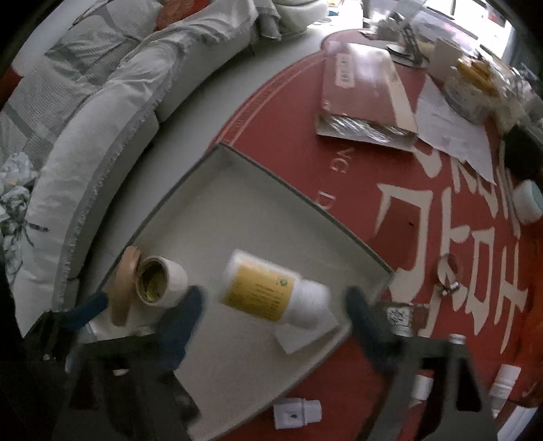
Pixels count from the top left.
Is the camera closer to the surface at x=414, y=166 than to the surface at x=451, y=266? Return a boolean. False
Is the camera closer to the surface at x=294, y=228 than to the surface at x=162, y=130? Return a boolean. True
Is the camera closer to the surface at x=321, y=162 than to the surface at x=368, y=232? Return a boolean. False
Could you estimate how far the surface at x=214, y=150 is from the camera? I'd estimate 20.3 cm.
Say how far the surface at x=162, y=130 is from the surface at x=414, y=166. Straight line: 118.5 cm.
